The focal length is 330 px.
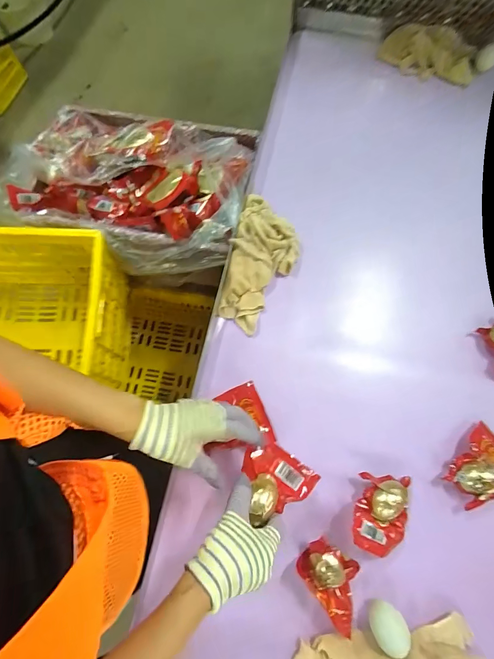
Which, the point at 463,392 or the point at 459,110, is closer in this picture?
the point at 463,392

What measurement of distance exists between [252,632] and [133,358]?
0.75 meters

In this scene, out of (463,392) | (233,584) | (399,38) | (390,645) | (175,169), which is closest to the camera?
(233,584)

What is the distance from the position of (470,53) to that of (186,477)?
102.9 centimetres

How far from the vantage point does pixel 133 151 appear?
25.17 inches

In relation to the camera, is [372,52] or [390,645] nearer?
[390,645]

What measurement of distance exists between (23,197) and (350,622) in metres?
0.88

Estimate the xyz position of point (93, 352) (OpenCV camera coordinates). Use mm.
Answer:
(-294, 44, 639)

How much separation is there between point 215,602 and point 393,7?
1105 millimetres

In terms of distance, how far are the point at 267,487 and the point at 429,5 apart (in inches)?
39.90

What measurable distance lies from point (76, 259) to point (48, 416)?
46.5cm

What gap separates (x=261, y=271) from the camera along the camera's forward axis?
0.57 meters

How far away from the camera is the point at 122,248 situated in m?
0.65

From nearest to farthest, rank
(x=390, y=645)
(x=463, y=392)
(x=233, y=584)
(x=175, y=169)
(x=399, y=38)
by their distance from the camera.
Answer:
1. (x=233, y=584)
2. (x=390, y=645)
3. (x=463, y=392)
4. (x=175, y=169)
5. (x=399, y=38)

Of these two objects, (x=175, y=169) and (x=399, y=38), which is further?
(x=399, y=38)

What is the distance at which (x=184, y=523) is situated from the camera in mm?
464

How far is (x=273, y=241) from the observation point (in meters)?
0.58

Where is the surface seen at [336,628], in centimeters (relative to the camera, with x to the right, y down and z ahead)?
(11.6, 39.1, 43.6)

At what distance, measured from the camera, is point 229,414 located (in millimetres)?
408

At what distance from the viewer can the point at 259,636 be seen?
449mm

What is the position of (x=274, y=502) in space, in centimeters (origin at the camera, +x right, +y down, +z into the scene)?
(3.4, 21.3, 40.9)

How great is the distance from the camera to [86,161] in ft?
2.10

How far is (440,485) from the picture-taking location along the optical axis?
494mm
